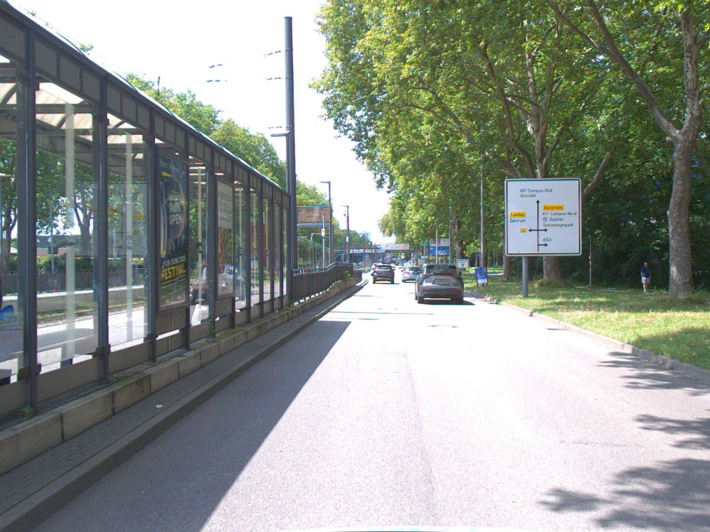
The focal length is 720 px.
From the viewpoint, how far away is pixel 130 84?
27.0 ft

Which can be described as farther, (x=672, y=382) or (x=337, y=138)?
(x=337, y=138)

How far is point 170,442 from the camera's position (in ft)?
19.7

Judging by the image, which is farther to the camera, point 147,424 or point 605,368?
point 605,368

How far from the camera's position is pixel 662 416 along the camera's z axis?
736 cm

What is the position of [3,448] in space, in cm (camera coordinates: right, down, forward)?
(-224, 111, 467)

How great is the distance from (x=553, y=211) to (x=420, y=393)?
23898 millimetres

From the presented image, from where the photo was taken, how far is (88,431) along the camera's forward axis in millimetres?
5891

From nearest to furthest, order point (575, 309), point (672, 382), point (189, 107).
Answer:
1. point (672, 382)
2. point (575, 309)
3. point (189, 107)

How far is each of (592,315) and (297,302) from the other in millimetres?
8159

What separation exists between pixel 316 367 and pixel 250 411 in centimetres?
322

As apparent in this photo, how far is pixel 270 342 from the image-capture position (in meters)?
12.7

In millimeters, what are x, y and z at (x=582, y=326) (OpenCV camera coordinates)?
(5443, 1384, 16954)

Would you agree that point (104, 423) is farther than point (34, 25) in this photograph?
Yes

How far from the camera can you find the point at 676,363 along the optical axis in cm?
1115

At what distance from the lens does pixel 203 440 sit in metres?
6.26

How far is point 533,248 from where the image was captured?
30928 millimetres

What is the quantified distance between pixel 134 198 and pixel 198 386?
2529 cm

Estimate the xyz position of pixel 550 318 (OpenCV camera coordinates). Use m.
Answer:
(5.57, 1.43, 20.20)

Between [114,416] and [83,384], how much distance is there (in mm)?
387

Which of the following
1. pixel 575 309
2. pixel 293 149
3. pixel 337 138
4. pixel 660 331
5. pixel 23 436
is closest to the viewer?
pixel 23 436

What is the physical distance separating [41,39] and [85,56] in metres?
1.20

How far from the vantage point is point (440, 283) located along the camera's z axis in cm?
2775
